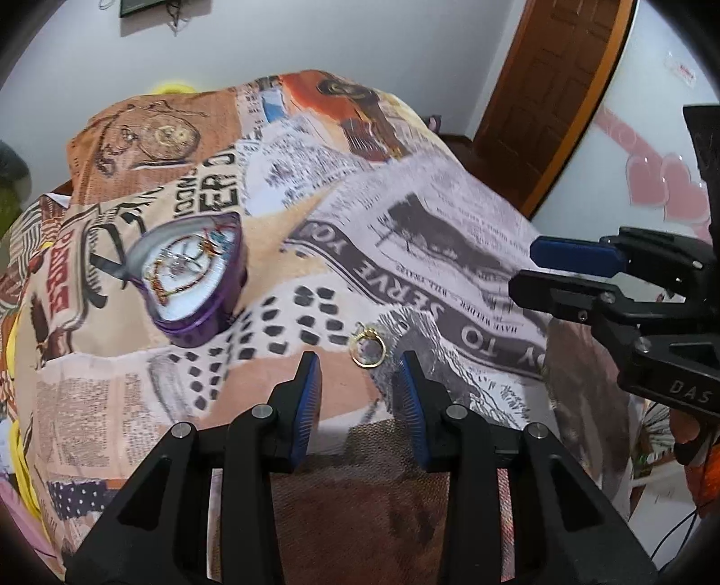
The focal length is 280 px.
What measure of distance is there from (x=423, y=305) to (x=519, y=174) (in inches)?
77.12

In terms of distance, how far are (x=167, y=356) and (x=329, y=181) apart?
209mm

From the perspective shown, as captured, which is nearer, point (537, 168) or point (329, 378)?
point (329, 378)

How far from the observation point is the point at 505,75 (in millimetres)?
1333

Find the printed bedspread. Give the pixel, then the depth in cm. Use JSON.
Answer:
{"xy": [450, 234], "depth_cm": 24.9}

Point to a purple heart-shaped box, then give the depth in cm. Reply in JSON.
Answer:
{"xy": [194, 279], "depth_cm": 17.0}

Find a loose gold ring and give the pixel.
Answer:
(368, 349)

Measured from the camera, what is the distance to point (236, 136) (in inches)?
17.83

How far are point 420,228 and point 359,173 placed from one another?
84 mm

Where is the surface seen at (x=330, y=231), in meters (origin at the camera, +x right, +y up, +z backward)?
(-0.022, 0.043, -0.197)

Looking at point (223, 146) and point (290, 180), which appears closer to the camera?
point (290, 180)

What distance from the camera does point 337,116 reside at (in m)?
0.498

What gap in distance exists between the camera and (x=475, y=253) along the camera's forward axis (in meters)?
0.242

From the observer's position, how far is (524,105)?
1328mm

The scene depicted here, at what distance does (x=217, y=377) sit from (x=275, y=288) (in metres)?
0.069

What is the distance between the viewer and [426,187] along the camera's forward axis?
0.297m

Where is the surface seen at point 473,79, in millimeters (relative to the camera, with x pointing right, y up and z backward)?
(822, 1533, -1454)

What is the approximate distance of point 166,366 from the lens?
0.150 metres

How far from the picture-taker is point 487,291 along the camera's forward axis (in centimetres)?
20.0

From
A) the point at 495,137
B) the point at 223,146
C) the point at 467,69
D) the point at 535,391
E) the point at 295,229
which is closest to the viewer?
the point at 535,391

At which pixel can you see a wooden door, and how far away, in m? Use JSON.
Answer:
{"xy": [554, 90], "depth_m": 1.077}
